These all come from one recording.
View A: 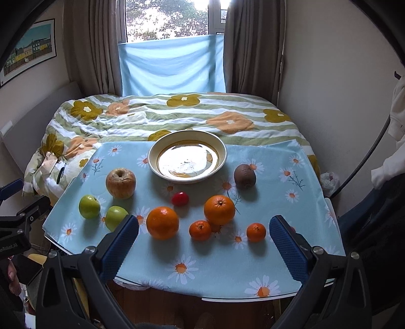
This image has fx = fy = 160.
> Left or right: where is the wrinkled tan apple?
left
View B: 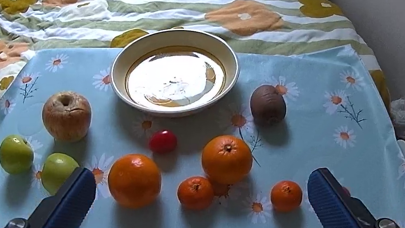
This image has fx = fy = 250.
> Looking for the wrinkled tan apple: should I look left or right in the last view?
left
